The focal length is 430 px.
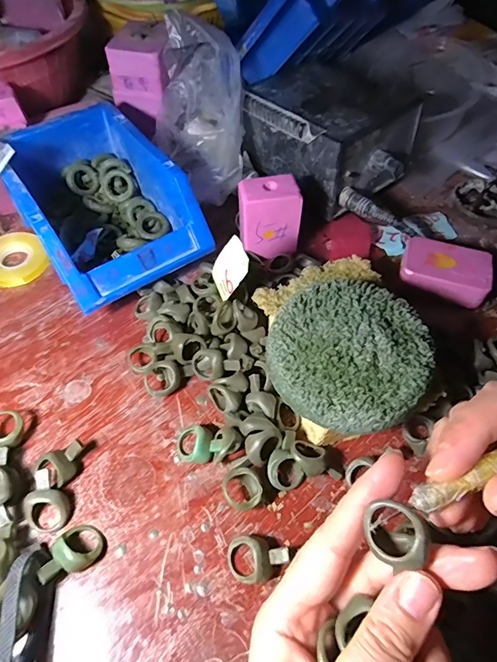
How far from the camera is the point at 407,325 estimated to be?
28.1 centimetres

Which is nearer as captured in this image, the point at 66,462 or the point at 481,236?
the point at 66,462

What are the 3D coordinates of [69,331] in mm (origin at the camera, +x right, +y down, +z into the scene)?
(-148, 0, 355)

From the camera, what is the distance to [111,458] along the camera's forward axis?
0.296 metres

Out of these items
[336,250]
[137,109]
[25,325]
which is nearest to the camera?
[25,325]

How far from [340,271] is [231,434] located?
0.159 metres

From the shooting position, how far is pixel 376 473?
18.7 centimetres

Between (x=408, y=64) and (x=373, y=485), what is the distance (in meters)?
0.480

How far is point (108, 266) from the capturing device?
0.335 meters

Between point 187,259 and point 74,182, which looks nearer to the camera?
point 187,259

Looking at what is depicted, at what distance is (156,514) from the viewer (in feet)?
0.904

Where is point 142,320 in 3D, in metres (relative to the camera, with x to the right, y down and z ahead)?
(-0.088, -0.009, 0.359)

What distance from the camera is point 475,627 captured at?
0.230 meters

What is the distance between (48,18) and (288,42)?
26.5 centimetres

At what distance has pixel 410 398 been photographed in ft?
0.840

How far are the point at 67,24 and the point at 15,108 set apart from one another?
0.115m

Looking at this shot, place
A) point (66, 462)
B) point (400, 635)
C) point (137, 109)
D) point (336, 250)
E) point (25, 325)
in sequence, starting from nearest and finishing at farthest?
point (400, 635)
point (66, 462)
point (25, 325)
point (336, 250)
point (137, 109)

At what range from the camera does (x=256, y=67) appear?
1.442ft

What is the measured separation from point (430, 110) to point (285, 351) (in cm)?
37.9

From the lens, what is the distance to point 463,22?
21.95 inches

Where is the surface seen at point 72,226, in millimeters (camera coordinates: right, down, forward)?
(-159, -94, 391)

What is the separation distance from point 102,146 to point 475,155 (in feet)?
1.321

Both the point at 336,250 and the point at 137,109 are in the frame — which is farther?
the point at 137,109
